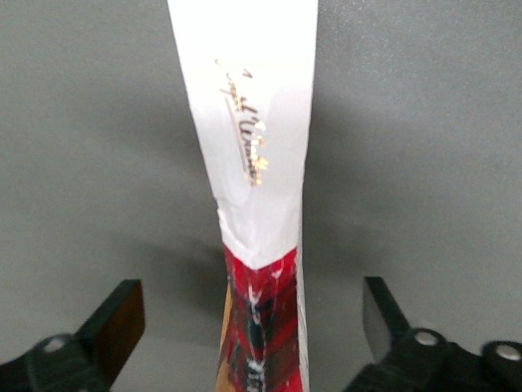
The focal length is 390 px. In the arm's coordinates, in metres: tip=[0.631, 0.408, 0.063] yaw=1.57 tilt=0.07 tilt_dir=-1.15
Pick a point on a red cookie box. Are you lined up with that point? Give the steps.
Red cookie box: at (247, 113)
Where the gripper would land: (250, 282)
Offset right in the image ≈ 0.007 m
Offset up in the image ≈ 0.075 m
Image right, in the arm's axes = (cos(yaw), sin(yaw)) = (cos(1.57), sin(1.57)) = (0.001, 1.000)
Image up, in the arm's axes = (-sin(yaw), cos(yaw)) = (-1.000, 0.001)
Move = offset right · image right + offset up · image up = 0.007 · (0.001, 1.000) + 0.075 · (-1.000, 0.001) = (-0.075, 0.007) m
Goal = tip + move = (0.631, 0.408) + (-0.075, 0.007) = (0.556, 0.415) m
Distance to move = √((-0.075)² + 0.007²) = 0.075 m
Lined up (within 0.02 m)? 0.075 ≥ 0.02, so no
